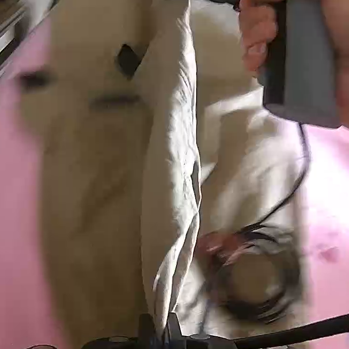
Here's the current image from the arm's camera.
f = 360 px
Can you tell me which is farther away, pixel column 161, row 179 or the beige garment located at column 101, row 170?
The beige garment located at column 101, row 170

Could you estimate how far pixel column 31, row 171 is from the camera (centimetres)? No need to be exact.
Approximately 22 centimetres

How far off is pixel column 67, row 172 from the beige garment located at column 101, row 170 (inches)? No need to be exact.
Approximately 1 inch

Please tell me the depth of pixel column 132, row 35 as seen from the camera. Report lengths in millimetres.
Approximately 321 millimetres

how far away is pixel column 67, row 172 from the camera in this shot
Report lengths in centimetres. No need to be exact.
Approximately 23 centimetres

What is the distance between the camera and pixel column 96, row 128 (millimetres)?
Approximately 253 millimetres

